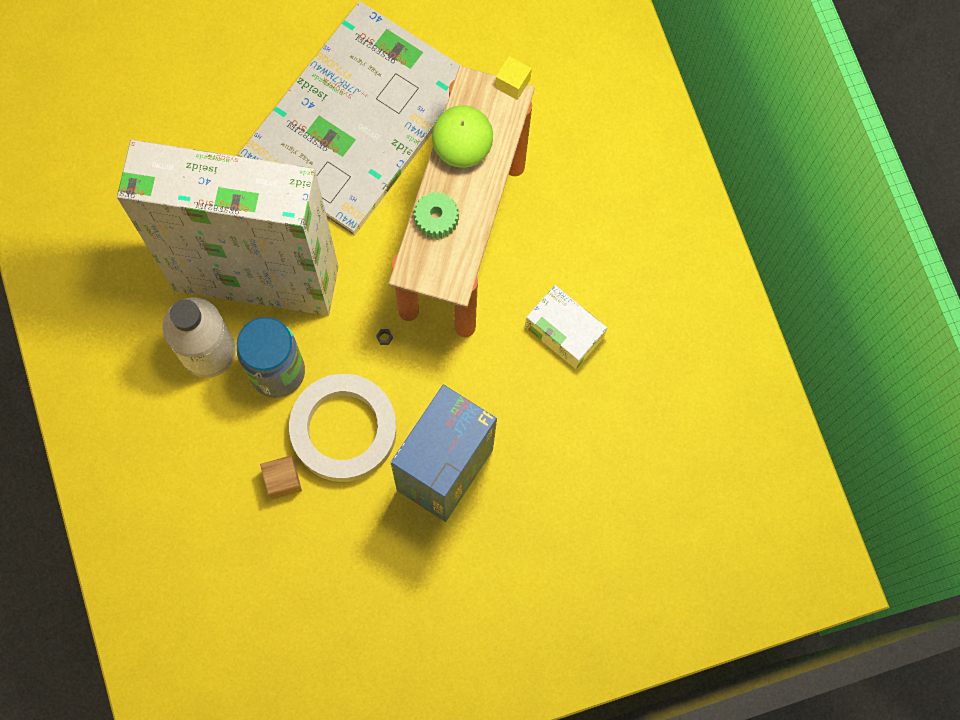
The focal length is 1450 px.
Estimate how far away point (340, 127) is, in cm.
165.2
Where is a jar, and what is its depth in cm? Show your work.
Position in the image: (270, 357)
Edges: (243, 368), (297, 346)
Size in the image = √((297 - 243)² + (368 - 346)²) = 58 px
True size ≈ 5.9 cm
Depth = focal length × true size / size in the image = 1450 × 5.9 / 58 = 147.5 cm
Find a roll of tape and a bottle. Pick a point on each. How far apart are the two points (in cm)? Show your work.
Roll of tape: pixel (326, 393), depth ≈ 156.5 cm
Bottle: pixel (199, 337), depth ≈ 148.4 cm
Offset across the image ≈ 13.5 cm
Depth offset = 156.5 - 148.4 = 8.1 cm
Total distance = √(offset across the image² + depth offset²) = √(13.5² + 8.1²) = 15.7 cm
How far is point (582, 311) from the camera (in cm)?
157.7
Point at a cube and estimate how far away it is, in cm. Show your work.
Position in the image: (280, 477)
Edges: (276, 459), (285, 495)
Size in the image = √((285 - 276)² + (495 - 459)²) = 37 px
True size ≈ 3.9 cm
Depth = focal length × true size / size in the image = 1450 × 3.9 / 37 = 152.8 cm
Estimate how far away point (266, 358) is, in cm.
147.8
